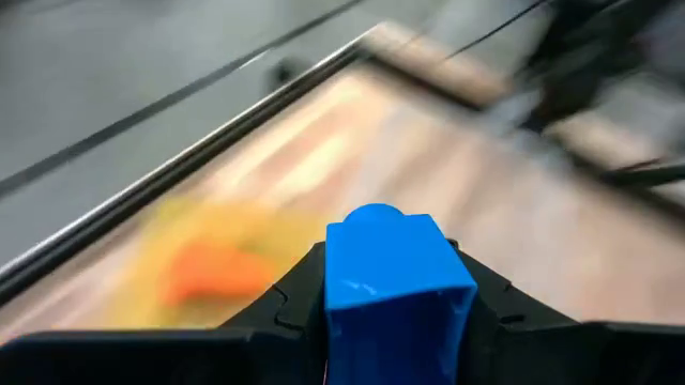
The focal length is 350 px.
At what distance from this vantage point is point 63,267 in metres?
0.375

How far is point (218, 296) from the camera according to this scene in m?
0.381

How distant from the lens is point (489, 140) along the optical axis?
24.62 inches

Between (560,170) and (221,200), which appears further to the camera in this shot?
(560,170)

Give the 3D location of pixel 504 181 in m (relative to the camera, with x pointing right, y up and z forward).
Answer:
(0.260, 0.023, 0.563)

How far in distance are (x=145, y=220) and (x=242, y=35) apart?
93.24 inches

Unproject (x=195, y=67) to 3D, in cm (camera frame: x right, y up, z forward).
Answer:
(-92.2, 78.4, 211.5)

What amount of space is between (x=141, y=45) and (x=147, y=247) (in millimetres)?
2314

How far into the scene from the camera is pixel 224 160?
0.505 meters

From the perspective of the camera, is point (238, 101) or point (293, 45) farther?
point (293, 45)

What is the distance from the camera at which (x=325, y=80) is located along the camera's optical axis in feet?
2.201

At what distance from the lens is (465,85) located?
2.355 feet

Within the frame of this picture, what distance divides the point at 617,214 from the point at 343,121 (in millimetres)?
472

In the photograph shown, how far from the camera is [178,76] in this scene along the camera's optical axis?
2.043 m

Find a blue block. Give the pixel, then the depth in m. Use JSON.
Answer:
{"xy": [395, 280], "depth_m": 0.082}

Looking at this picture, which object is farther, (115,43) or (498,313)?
(115,43)

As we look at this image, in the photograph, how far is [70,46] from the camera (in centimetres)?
207.8

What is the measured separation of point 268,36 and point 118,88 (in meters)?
1.038
